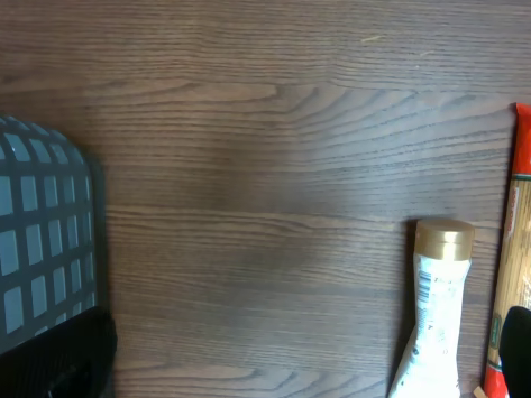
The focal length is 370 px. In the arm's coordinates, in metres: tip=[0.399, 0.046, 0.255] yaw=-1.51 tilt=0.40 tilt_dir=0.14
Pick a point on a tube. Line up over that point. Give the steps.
Tube: at (427, 375)
Going straight down, the gripper lands at: (310, 215)
Gap right in the picture ≈ 0.106 m
Gap up in the picture ≈ -0.136 m
Picture right, in the arm's axes = (cos(yaw), sin(yaw)) = (cos(-1.51), sin(-1.51)) = (0.061, -0.998)
Picture up, in the arm's axes = (-sin(yaw), cos(yaw)) = (0.998, 0.061)
Move = gap right · picture right + gap up · picture up = 0.106 · (0.061, -0.998) + (-0.136) · (0.998, 0.061) = (-0.129, -0.114) m
New position = tip + move = (0.399, 0.046) + (-0.129, -0.114) = (0.270, -0.068) m
Length of the move = √((-0.129)² + (-0.114)²) = 0.172 m
Lined up before the move (within 0.02 m)? 0.172 ≥ 0.02, so no
